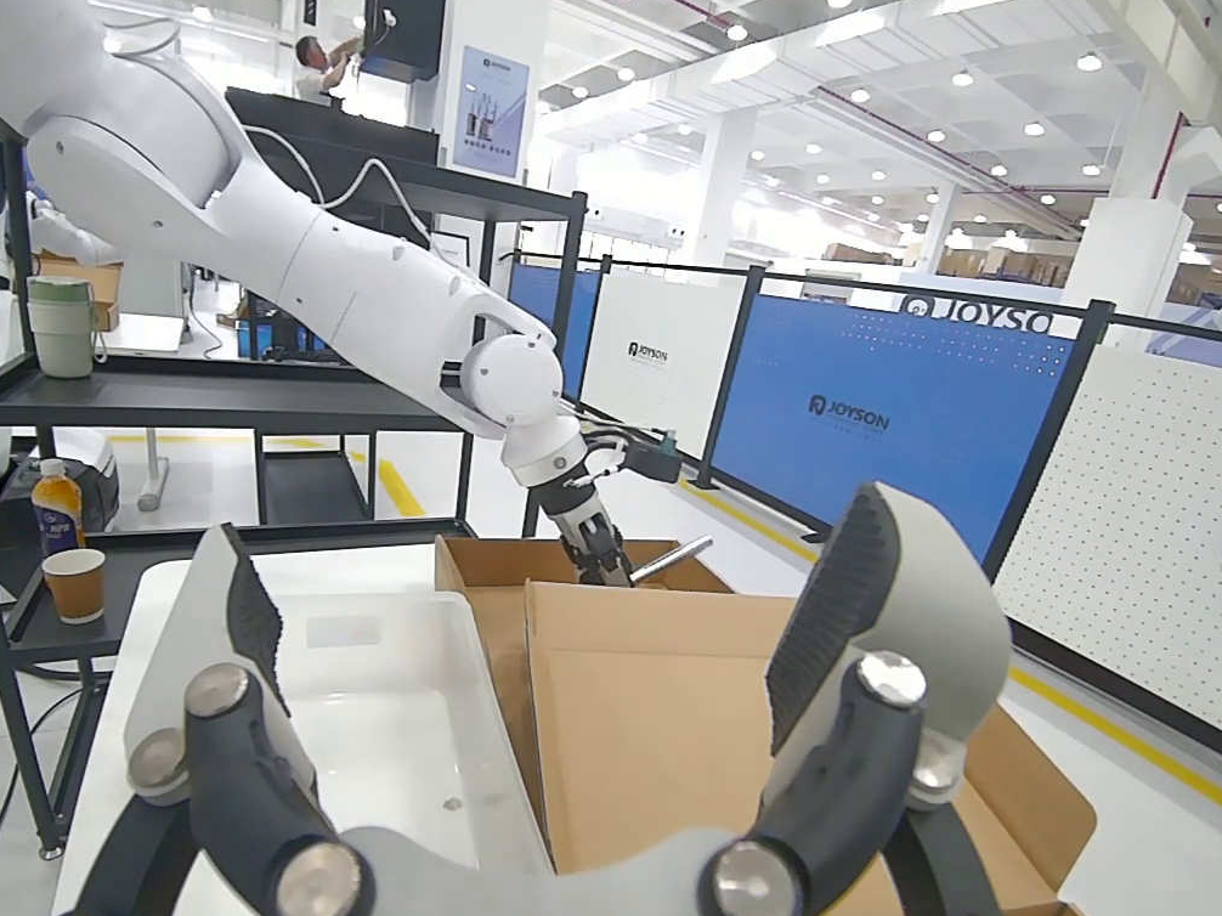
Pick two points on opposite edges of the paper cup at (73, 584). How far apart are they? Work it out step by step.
True span ≈ 10.8 cm
Endpoints: (73, 549), (73, 622)
Span in pixels = 622 - 549 = 73 px
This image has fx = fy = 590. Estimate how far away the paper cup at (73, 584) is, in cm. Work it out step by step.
Depth = focal length · true span / span in pixels = 590 · 10.8 / 73 = 87.3 cm
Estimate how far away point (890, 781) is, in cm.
6.4
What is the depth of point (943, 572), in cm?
7.9
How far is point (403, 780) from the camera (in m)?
0.397
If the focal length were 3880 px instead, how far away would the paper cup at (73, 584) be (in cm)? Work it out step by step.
Depth = focal length · true span / span in pixels = 3880 · 10.8 / 73 = 574.0 cm
